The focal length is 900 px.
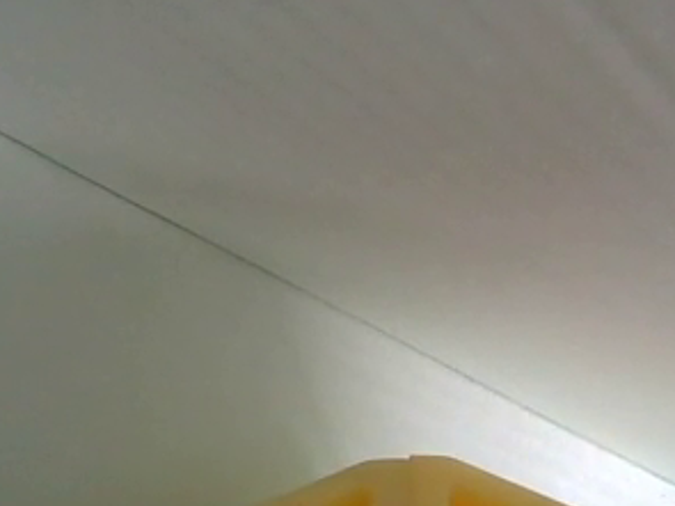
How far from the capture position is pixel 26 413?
8.7 centimetres

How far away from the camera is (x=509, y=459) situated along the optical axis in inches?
4.96

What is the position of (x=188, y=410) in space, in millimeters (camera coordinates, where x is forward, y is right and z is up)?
(98, -16, -16)

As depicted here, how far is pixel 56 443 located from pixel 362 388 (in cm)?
3.9

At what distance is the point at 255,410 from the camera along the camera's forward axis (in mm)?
103

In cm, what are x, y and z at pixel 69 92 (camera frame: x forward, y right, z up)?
(8.0, -2.4, 1.4)

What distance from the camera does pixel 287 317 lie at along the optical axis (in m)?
0.11

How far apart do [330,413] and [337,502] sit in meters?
0.03

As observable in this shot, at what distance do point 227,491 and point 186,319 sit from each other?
0.061 ft

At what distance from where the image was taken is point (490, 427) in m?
0.12

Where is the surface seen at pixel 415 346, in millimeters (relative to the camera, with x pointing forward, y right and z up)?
(117, 10, -12)

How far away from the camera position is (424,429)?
0.385ft

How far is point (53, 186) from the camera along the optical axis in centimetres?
9.3

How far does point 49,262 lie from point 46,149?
1.1cm

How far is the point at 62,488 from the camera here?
0.09 m

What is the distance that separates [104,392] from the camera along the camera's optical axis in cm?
9.2
